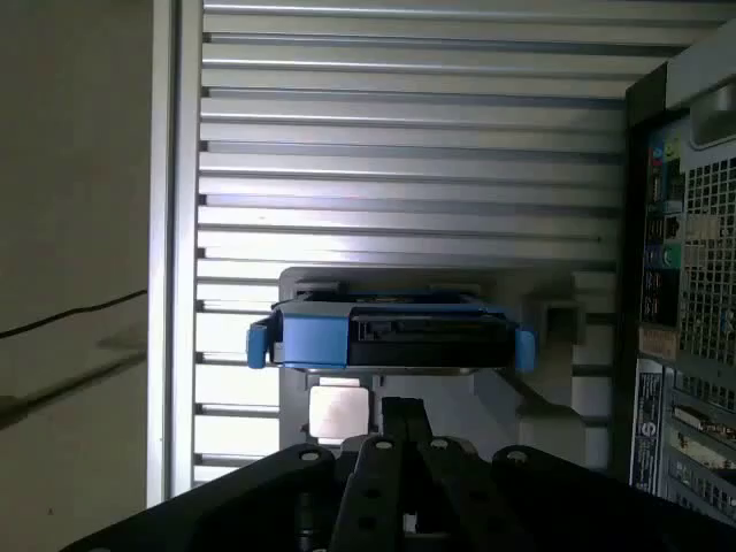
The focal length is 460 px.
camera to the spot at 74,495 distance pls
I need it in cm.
114.4

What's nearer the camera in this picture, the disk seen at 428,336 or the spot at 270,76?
disk seen at 428,336

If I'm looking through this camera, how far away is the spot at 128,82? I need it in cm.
110.5

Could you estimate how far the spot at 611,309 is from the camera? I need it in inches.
13.1

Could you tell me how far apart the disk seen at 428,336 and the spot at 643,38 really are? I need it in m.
0.298

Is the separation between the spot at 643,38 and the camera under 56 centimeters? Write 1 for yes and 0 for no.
1

